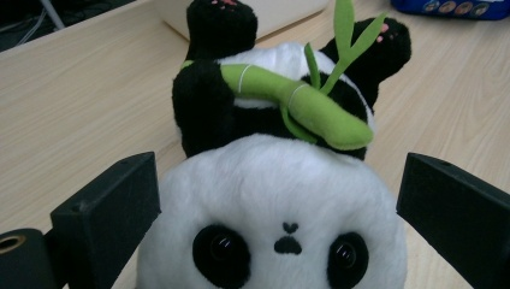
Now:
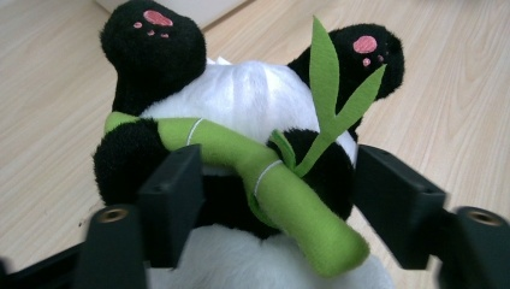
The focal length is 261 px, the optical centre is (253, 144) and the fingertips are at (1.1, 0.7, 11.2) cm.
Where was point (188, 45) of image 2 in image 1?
[246, 18]
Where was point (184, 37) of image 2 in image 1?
[245, 13]
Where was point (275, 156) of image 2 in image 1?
[305, 83]
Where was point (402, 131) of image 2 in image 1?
[418, 133]
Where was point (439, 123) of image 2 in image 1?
[455, 129]
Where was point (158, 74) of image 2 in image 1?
[223, 36]
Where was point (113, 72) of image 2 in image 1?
[172, 69]
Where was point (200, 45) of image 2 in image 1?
[254, 21]
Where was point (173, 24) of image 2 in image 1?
[238, 5]
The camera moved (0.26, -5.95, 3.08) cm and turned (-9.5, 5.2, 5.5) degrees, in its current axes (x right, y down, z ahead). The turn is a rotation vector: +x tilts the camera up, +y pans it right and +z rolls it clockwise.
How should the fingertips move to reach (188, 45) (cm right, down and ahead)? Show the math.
Match in image 1: (246, 18)
Lens distortion: small
Corrected for the turn = (246, 18) rotated by (9.5, -5.2, -5.5) degrees = (204, -39)
Shift in y = -39 - 45 = -84 px
Pixels from centre = -39 - 144 = -183 px
Depth = (focal length * move down - pixels from centre * move ahead) / shift = (261 * (-5.95) - (-183) * 3.08) / (-84) = (-1552.95 - (-563.64)) / (-84) = -989.31 / (-84) = 11.8 cm
Right of the camera = (x - centre x) * depth / focal length = (188 - 253) * 11.8 / 261 = -2.9 cm
Down from the camera = (y - centre y) * depth / focal length = (45 - 144) * 11.8 / 261 = -4.5 cm
From the fingertips = (right, down, depth) - fingertips = (-2.9, -4.5, 11.8) - (1.1, 0.7, 11.2) = (-4.0, -5.2, 0.6) cm
Would the fingertips close on that exact spot? no
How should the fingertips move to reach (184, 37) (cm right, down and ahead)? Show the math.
Match in image 1: (245, 13)
Lens distortion: small
Corrected for the turn = (245, 13) rotated by (9.5, -5.2, -5.5) degrees = (203, -46)
Shift in y = -46 - 37 = -83 px
Pixels from centre = -46 - 144 = -190 px
Depth = (focal length * move down - pixels from centre * move ahead) / shift = (261 * (-5.95) - (-190) * 3.08) / (-83) = (-1552.95 - (-585.2)) / (-83) = -967.75 / (-83) = 11.7 cm
Right of the camera = (x - centre x) * depth / focal length = (184 - 253) * 11.7 / 261 = -3.1 cm
Down from the camera = (y - centre y) * depth / focal length = (37 - 144) * 11.7 / 261 = -4.8 cm
From the fingertips = (right, down, depth) - fingertips = (-3.1, -4.8, 11.7) - (1.1, 0.7, 11.2) = (-4.2, -5.5, 0.5) cm
Would the fingertips close on that exact spot? no
